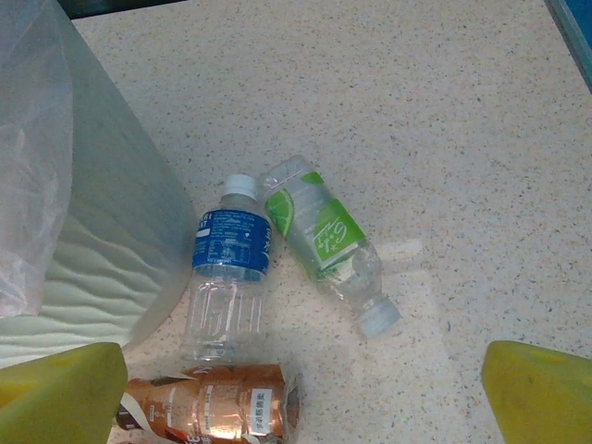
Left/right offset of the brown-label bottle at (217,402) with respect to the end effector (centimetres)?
Left by 5.6 cm.
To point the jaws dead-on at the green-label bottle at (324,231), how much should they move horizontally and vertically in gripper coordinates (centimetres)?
Right by 1.9 cm; down by 5.8 cm.
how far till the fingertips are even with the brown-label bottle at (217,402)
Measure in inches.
3.9 in.
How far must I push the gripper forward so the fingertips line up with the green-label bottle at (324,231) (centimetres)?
18.5 cm.
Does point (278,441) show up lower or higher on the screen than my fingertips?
Lower.
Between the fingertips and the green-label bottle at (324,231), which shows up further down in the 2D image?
The fingertips.
